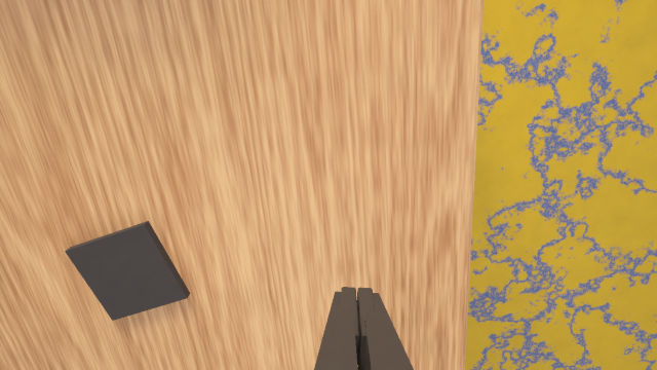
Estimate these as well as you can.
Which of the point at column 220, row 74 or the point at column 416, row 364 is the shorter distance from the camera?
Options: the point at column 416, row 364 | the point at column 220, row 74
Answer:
the point at column 220, row 74
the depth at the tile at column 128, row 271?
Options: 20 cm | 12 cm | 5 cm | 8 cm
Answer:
20 cm
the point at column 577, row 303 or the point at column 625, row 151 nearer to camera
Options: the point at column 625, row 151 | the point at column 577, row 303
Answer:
the point at column 625, row 151
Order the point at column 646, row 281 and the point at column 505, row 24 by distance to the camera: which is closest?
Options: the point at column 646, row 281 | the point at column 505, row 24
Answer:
the point at column 505, row 24
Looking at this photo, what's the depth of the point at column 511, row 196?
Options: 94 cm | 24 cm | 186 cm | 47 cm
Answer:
94 cm
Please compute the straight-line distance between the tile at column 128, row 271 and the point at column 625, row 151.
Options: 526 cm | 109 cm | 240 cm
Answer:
109 cm
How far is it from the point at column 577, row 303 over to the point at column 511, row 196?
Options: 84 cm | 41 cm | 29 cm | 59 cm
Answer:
41 cm
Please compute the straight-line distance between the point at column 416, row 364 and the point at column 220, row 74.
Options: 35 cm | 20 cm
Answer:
20 cm
